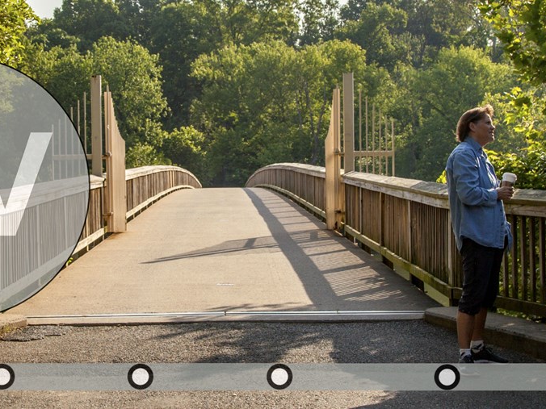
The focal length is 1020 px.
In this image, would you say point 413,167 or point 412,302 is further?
point 413,167

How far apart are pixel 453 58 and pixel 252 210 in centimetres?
5865

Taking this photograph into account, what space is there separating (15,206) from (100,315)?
131cm

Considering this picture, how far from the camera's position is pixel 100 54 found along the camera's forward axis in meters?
69.7

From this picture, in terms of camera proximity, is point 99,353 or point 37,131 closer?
point 99,353

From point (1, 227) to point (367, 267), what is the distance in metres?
4.49

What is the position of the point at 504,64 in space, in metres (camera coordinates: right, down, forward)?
(17.88, -10.84, 80.60)

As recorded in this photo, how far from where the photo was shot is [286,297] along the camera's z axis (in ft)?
30.3

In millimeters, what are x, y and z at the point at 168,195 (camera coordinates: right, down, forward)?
(-3142, -267, 30508)

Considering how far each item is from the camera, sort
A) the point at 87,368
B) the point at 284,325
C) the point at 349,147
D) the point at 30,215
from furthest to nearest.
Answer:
the point at 349,147 > the point at 30,215 > the point at 284,325 > the point at 87,368

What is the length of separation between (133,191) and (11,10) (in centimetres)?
811

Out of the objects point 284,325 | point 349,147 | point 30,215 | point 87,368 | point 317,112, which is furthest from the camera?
point 317,112

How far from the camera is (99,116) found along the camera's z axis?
46.7 ft

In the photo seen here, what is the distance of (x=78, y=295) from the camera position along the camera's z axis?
9369 millimetres

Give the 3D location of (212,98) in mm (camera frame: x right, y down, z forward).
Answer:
(-4697, -8209, 78367)

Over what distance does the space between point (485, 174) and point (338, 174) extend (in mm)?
8733

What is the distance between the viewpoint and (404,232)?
395 inches

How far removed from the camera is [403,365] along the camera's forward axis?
20.7 ft

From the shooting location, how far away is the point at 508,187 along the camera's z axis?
5.92m

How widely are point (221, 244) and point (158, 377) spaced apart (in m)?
8.55

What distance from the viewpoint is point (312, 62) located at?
75667mm

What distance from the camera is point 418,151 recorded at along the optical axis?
7454 cm

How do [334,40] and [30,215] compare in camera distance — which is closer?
[30,215]
